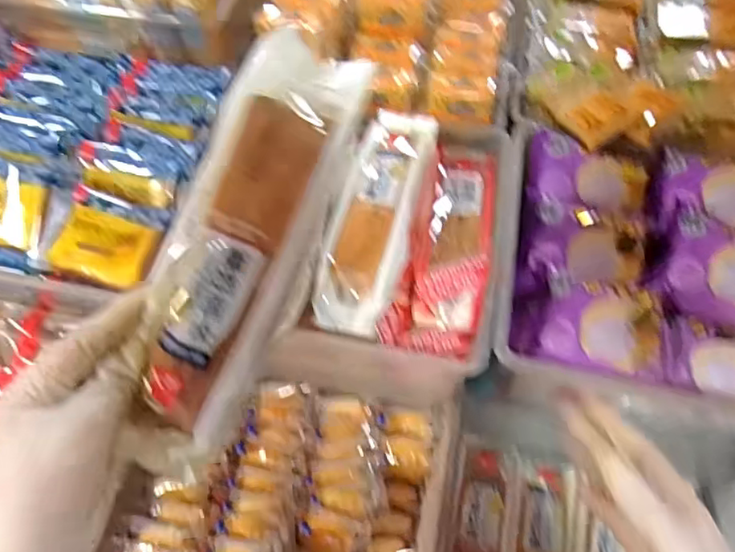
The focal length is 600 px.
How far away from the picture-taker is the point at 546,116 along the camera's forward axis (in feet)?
2.125

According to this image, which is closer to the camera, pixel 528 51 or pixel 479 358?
pixel 479 358

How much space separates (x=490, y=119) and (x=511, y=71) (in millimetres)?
78

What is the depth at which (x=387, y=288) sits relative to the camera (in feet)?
1.785

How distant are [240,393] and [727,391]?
0.452 meters

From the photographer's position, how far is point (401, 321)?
1.876 feet

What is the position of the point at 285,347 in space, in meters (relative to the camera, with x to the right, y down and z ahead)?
(-0.085, 0.074, 0.616)

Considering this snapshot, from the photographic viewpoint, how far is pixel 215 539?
0.540 m

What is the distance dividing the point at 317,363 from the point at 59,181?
12.63 inches

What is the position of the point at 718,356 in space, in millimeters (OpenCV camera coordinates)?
(321, 74, 549)

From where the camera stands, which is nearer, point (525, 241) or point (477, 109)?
point (525, 241)

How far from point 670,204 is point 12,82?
0.702m

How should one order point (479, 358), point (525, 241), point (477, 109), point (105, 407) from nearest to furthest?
1. point (105, 407)
2. point (479, 358)
3. point (525, 241)
4. point (477, 109)

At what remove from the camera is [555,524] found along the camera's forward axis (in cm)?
60.6

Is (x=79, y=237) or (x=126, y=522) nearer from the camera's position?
(x=126, y=522)

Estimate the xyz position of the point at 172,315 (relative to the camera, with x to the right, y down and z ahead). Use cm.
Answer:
(-9.7, 2.0, 29.9)

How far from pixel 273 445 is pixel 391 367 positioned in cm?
14.2

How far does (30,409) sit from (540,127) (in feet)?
1.791

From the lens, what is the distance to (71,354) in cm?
29.5

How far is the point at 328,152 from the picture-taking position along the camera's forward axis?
1.004 ft

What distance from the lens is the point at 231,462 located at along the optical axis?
1.889ft

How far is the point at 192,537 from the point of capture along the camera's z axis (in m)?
0.544

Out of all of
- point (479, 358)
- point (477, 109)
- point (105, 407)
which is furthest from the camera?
point (477, 109)
